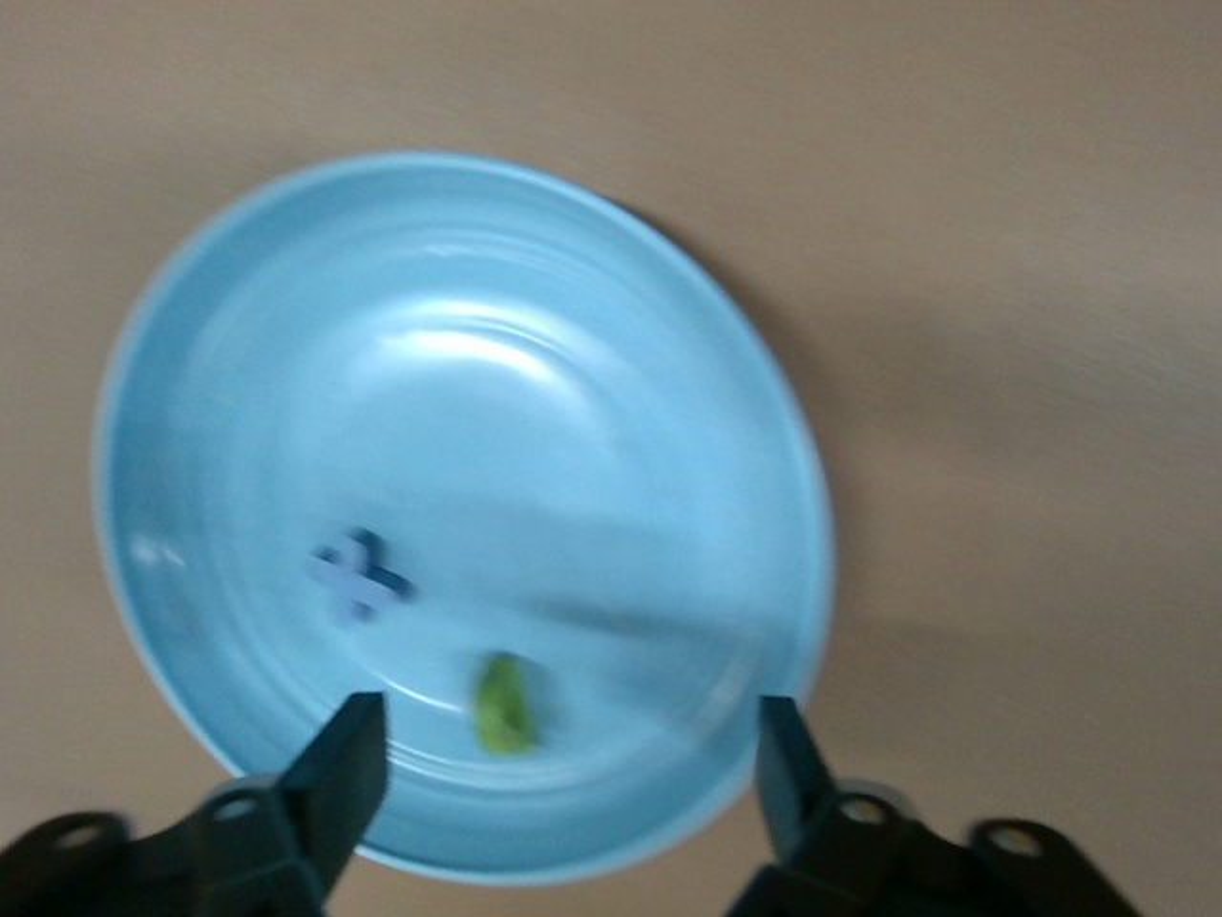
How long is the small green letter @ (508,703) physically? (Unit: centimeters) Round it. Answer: 3 centimeters
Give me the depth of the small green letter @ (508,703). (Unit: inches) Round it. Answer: 8 inches
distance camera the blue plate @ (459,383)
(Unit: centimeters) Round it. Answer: 20 centimeters
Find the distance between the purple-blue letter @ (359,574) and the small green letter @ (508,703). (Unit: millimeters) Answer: 57 millimeters
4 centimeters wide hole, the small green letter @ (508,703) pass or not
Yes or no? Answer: yes
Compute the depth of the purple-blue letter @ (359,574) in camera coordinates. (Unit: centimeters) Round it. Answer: 21 centimeters
